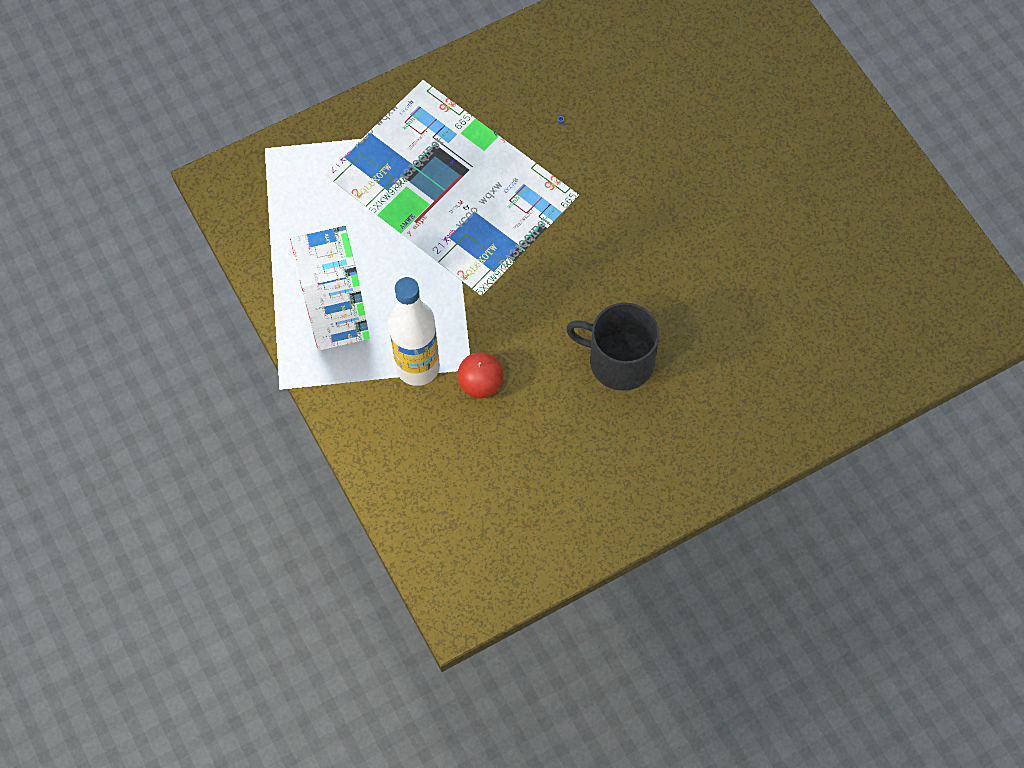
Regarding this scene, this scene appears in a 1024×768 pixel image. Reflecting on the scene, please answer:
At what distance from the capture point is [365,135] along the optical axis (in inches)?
101.55

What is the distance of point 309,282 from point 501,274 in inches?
12.81

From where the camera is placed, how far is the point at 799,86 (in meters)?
2.61

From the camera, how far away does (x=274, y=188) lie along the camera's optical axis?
2.55m

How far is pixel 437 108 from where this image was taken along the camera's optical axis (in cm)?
259.7

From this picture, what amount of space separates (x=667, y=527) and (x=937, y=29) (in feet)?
5.22

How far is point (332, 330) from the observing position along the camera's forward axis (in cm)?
239.7

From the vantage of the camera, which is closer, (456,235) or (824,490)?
(456,235)

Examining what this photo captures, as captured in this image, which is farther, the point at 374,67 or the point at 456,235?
the point at 374,67

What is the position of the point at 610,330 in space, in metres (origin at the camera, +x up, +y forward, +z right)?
(0.072, 2.431, 0.133)

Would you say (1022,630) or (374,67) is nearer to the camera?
(1022,630)

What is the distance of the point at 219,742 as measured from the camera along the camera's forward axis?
294.7 cm

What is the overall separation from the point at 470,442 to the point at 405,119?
51.2 centimetres

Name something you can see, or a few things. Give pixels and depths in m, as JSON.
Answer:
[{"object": "box", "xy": [330, 287], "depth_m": 2.287}, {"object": "mug", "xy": [620, 345], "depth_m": 2.436}]

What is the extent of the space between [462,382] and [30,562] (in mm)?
1080

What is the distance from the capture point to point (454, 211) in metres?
2.53

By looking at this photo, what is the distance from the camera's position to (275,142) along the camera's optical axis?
8.455 ft

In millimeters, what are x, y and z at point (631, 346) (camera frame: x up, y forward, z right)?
(51, 2435, 162)
